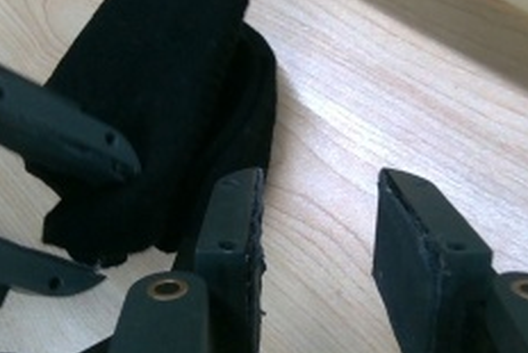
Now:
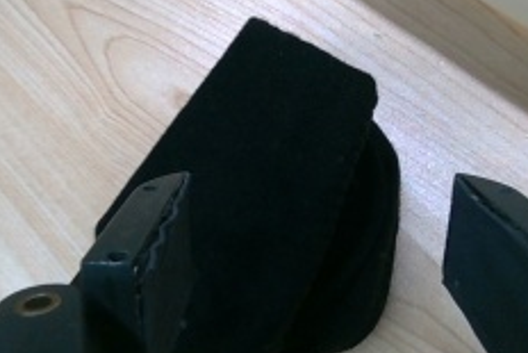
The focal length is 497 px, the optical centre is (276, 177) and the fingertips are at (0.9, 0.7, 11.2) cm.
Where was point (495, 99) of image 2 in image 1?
[370, 12]
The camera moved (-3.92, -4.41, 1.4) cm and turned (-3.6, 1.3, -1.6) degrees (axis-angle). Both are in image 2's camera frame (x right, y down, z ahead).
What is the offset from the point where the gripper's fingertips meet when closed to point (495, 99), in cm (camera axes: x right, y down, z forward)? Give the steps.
Same point in image 1: (370, 12)
Lens distortion: small
With the camera's turn undone = (370, 12) rotated by (3.6, -1.3, 1.6) degrees = (365, -20)
Shift in x = 365 − 495 = -130 px
Pixels from centre = 365 − 276 = 89 px
Depth = (focal length × move right − pixels from centre × move ahead) ÷ shift = (497 × (-3.92) − 89 × 1.4) ÷ (-130) = (-1948.24 − 124.6) ÷ (-130) = -2072.84 ÷ (-130) = 15.9 cm
Right of the camera = (x − centre x) × depth ÷ focal length = (495 − 276) × 15.9 ÷ 497 = 7.0 cm
Down from the camera = (y − centre y) × depth ÷ focal length = (99 − 177) × 15.9 ÷ 497 = -2.5 cm
From the fingertips = (right, down, depth) − fingertips = (7.0, -2.5, 15.9) − (0.9, 0.7, 11.2) = (6.1, -3.2, 4.7) cm
Between the fingers? no
